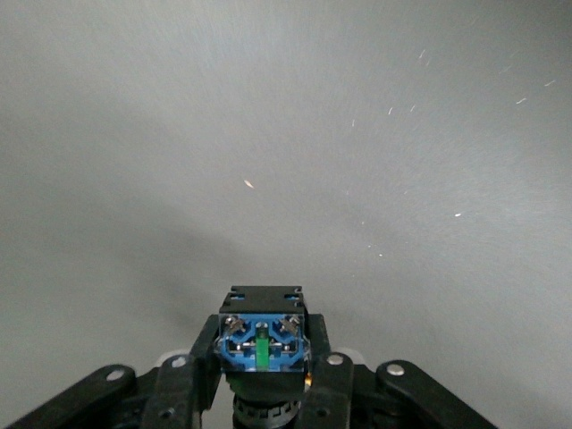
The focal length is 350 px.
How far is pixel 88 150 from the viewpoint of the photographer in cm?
23.9

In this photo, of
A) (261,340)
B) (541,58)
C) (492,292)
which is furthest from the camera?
(492,292)

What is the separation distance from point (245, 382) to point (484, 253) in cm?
19.7

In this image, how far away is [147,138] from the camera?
0.236 meters

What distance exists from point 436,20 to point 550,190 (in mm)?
138

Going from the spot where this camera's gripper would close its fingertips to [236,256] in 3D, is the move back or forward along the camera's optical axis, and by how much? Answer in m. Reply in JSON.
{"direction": "forward", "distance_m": 0.085}

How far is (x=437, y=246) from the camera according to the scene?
24.4 cm

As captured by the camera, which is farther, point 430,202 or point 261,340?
point 430,202

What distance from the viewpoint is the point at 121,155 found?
0.783 feet

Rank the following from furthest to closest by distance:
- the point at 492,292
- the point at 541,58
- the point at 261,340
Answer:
the point at 492,292 → the point at 541,58 → the point at 261,340

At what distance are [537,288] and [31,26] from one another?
1.280 feet

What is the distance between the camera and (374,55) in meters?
0.223

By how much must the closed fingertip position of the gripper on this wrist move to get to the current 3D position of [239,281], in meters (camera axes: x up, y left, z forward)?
(0.016, 0.026, 0.089)

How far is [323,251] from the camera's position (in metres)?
0.247

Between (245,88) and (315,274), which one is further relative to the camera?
(315,274)

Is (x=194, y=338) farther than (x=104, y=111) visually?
Yes

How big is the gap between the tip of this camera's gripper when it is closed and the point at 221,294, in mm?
99

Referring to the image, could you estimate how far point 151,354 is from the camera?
0.265m

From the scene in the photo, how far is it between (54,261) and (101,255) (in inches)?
1.42

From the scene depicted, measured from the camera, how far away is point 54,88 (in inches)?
9.13

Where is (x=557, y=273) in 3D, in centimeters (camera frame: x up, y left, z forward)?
(-3.9, -19.2, 24.5)

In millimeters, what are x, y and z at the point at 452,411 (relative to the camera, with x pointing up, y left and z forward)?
(-51, -43, 91)

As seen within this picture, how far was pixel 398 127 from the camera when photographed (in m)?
0.231

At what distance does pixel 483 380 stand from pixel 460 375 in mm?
18

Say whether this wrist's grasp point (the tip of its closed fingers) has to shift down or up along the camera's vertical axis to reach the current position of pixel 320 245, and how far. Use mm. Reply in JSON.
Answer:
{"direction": "up", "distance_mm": 43}

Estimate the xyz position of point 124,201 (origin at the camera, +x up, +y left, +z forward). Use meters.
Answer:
(0.012, 0.116, 0.244)

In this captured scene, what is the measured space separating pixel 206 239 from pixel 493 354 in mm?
230
